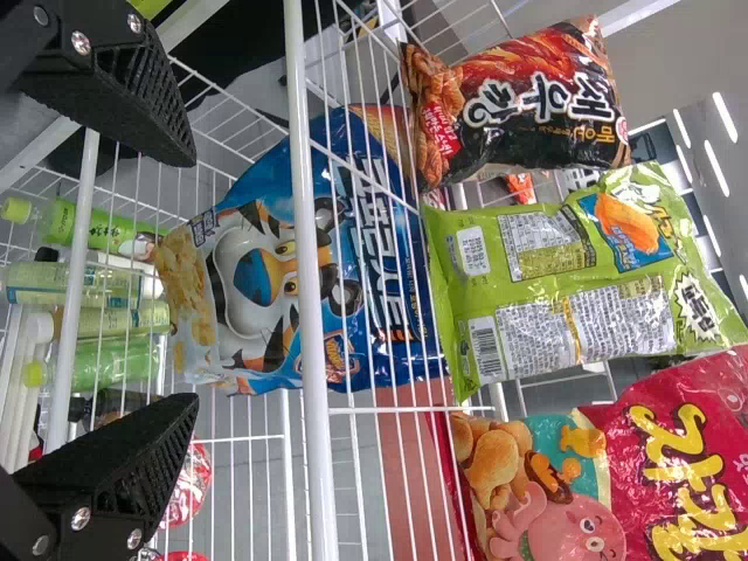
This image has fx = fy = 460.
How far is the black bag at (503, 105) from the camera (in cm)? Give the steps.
Real size ~ 17.4 cm
Endpoints: (417, 118), (615, 90)
Apparent size = sqrt((615 - 417)**2 + (118 - 90)**2) = 200 px
Depth = focal length * real size / apparent size = 460 * 17.4 / 200 = 40.0 cm
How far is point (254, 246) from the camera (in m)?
0.432
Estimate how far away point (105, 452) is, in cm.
9.7
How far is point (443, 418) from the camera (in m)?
0.342
